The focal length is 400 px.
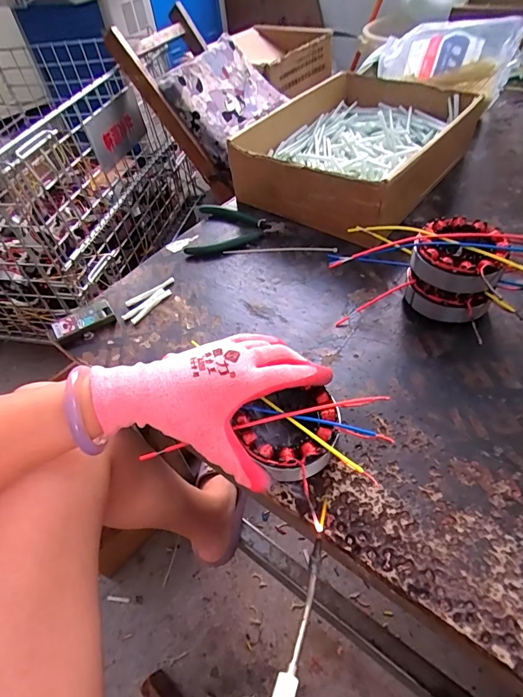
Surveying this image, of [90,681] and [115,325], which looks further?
[115,325]

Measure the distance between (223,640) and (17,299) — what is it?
910 millimetres

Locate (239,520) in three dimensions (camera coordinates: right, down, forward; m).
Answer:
(-0.037, 0.293, 0.685)

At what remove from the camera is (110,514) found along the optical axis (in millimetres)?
445

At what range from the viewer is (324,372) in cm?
33.1

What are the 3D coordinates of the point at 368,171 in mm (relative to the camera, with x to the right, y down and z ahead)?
(145, -240, 545)

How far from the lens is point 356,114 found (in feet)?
2.189

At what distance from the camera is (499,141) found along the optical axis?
2.233 ft

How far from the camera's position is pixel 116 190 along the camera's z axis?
3.504ft

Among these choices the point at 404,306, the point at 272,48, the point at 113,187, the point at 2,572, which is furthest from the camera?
the point at 272,48

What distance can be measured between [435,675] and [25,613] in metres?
0.539

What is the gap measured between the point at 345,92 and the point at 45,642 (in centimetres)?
81.8

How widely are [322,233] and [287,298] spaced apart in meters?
0.136

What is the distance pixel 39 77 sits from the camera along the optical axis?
146.1 centimetres

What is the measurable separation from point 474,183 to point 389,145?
0.143 metres

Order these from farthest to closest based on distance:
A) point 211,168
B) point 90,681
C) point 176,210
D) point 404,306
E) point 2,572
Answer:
point 176,210 → point 211,168 → point 404,306 → point 90,681 → point 2,572

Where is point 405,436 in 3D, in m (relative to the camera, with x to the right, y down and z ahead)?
(0.124, 0.076, 0.348)

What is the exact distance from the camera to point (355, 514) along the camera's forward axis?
31.0 cm

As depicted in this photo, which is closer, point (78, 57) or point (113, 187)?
point (113, 187)

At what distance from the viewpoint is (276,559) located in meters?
0.666

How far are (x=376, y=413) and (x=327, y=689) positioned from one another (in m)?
0.586

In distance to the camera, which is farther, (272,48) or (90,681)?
(272,48)

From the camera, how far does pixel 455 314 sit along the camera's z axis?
1.319 ft
